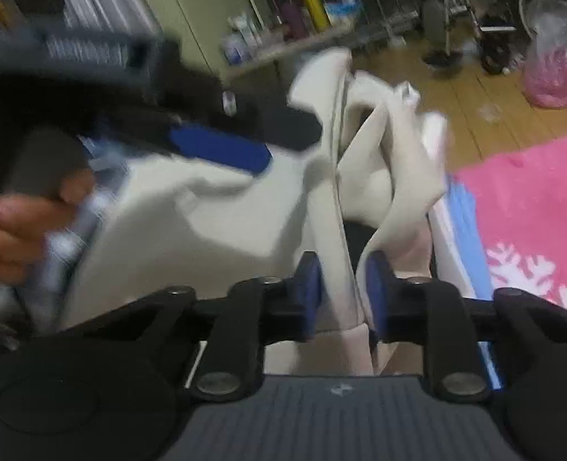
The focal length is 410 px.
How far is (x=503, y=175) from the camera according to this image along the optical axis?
0.366 metres

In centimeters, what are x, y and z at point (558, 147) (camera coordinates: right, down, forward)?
(27.9, -7.7, 35.0)

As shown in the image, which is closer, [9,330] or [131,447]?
[131,447]

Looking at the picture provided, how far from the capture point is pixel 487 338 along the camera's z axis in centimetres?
8.1

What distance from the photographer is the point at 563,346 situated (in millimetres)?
59

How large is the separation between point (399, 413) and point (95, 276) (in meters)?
0.255

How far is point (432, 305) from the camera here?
0.084 metres

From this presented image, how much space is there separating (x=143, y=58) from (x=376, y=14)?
310.8 centimetres

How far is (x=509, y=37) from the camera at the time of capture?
1.565 metres

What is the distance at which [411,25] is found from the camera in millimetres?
2700

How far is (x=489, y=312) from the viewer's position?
0.269ft

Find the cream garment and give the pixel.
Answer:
(200, 226)

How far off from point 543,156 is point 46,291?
18.00 inches

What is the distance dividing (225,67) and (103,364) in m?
1.864

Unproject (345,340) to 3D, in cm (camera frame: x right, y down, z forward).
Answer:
(2.2, 4.2, 15.3)

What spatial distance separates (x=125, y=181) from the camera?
1.100ft

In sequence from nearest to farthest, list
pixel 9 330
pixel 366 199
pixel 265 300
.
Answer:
pixel 265 300 → pixel 366 199 → pixel 9 330

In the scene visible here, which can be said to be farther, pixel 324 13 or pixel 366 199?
pixel 324 13
